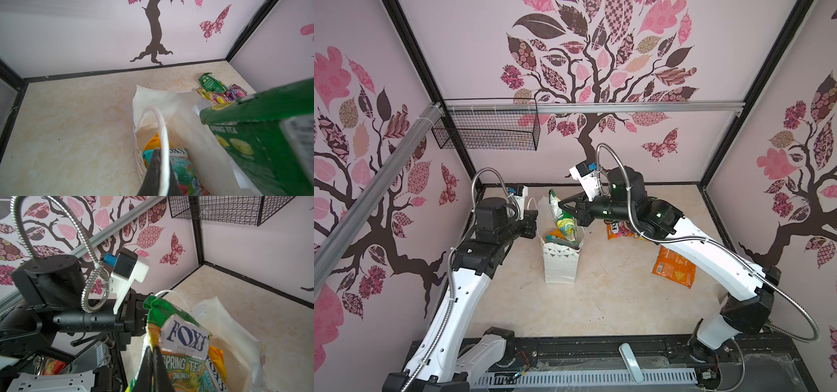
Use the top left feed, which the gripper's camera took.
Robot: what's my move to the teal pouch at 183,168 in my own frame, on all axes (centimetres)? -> 5.7 cm to the right / 16.1 cm down / 8.6 cm forward
